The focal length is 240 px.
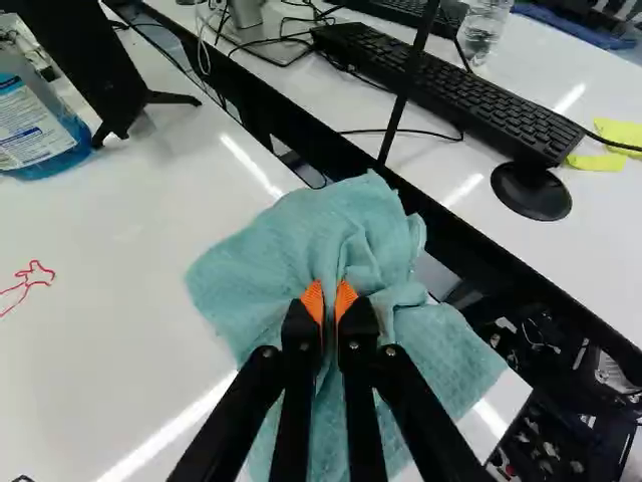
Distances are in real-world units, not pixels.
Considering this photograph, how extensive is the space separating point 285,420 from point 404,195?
0.262 metres

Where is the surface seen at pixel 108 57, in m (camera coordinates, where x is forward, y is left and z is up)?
(0.231, 0.224, 0.194)

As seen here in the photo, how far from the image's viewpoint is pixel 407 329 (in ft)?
0.606

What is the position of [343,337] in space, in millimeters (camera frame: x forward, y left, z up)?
(132, -7, -48)

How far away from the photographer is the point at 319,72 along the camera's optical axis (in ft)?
1.304

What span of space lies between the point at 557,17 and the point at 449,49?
10.832ft

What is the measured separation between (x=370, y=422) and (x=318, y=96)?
40.6 cm

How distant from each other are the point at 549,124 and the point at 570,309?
0.242 m

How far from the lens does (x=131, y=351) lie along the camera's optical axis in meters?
0.198

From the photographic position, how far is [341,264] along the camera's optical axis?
7.84 inches

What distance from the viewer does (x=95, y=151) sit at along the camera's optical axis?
31.4cm

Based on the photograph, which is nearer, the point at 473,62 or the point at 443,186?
the point at 443,186

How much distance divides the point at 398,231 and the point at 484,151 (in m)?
0.198

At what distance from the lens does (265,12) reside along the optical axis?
0.496 m

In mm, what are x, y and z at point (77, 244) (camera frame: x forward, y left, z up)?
(246, 266, 6)

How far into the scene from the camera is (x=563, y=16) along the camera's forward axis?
7.223ft

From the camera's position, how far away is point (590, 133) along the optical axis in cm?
31.2

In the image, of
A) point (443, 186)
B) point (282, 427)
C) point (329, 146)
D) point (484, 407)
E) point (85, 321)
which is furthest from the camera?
point (329, 146)

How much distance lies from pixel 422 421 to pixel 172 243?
26.4 centimetres

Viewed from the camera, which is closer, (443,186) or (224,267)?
(224,267)

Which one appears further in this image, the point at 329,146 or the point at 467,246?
the point at 329,146

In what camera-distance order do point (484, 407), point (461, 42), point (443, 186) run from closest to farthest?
point (484, 407)
point (443, 186)
point (461, 42)

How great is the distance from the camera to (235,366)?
194mm
